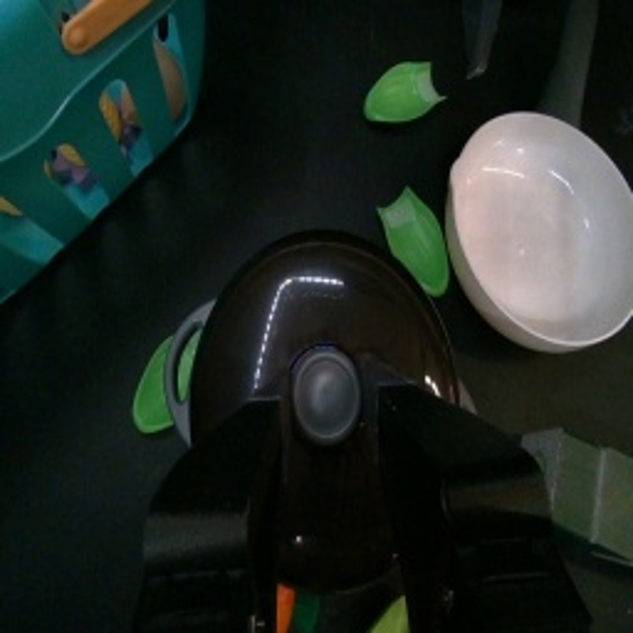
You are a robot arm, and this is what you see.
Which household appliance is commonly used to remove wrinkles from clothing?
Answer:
A clothes iron
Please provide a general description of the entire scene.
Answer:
The photograph looks down on a dark surface, with black gripper fingers in the foreground over a glossy, dark, domed object. A white, bowl-shaped vessel lies to the right, and several bright green, shell-like pieces are scattered around. A teal basket with slotted sides stands at the upper left, and a dull green, block-like object is at the lower right.
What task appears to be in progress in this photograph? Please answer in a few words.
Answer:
Lifting or placing a pot lid
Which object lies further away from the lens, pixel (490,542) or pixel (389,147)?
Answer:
Pixel (389,147)
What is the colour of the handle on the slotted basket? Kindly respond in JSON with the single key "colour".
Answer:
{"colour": "orange"}
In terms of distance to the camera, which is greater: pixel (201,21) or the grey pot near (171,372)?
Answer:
Pixel (201,21)
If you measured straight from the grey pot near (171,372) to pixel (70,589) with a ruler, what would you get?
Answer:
0.109m
